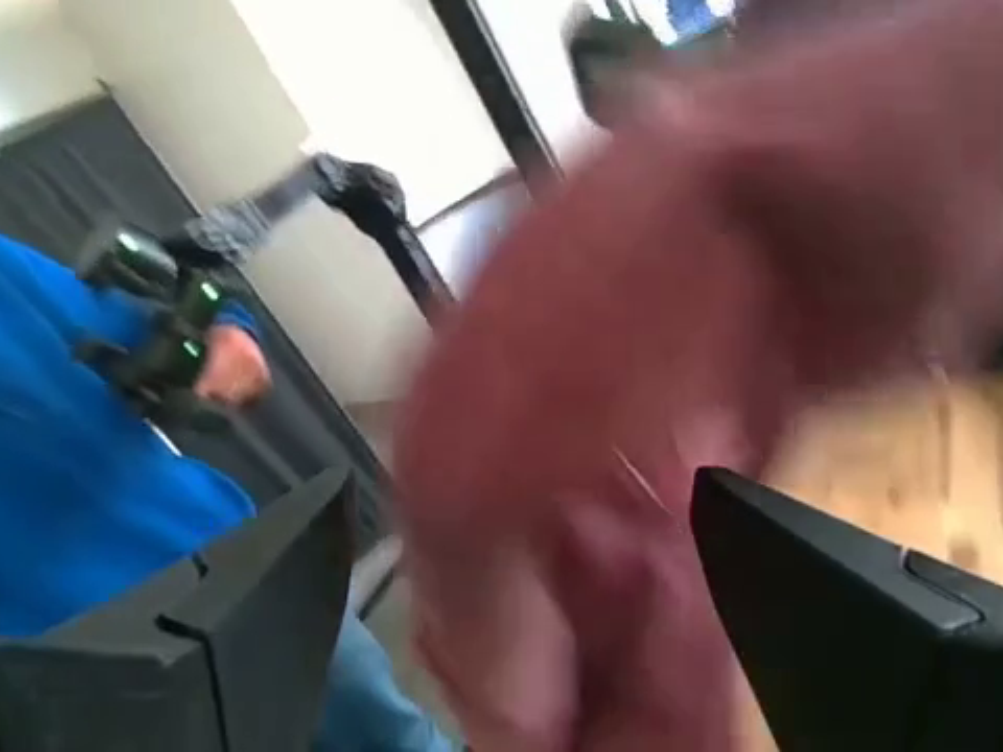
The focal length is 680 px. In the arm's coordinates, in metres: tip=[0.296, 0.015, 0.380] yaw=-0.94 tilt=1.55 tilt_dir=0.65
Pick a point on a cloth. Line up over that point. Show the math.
Cloth: pixel (732, 314)
Going straight down, the gripper lands: below the image
Gap right in the image ≈ 0.045 m
Gap up in the image ≈ 0.033 m
Image right, in the arm's axes = (cos(yaw), sin(yaw)) = (cos(-0.94), sin(-0.94)) = (0.590, -0.808)
Image up, in the arm's axes = (-sin(yaw), cos(yaw)) = (0.808, 0.590)
Move = gap right × image right + gap up × image up = 0.045 × (0.590, -0.808) + 0.033 × (0.808, 0.590) = (0.053, -0.017) m
Target = tip + move = (0.296, 0.015) + (0.053, -0.017) = (0.349, -0.002) m
Length of the move = √(0.053² + (-0.017)²) = 0.056 m
Lined up already (within 0.02 m)? 0.056 ≥ 0.02, so no
